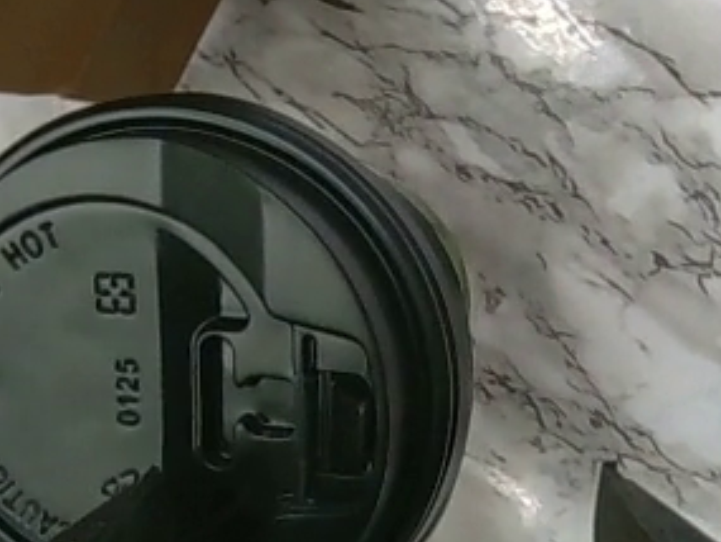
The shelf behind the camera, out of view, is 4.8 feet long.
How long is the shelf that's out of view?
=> 4.8 feet
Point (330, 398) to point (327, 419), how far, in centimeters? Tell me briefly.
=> I get 0.3 cm.
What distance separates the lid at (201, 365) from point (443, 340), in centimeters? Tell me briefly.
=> Roughly 3.7 cm.
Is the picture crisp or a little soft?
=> A little soft and blurry
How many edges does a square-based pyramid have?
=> Eight
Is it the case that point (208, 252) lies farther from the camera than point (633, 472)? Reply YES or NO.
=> NO.
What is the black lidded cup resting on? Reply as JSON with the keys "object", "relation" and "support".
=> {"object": "black lidded cup", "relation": "on", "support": "marble-patterned surface"}
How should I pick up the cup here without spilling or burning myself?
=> Keep it upright and grip gently
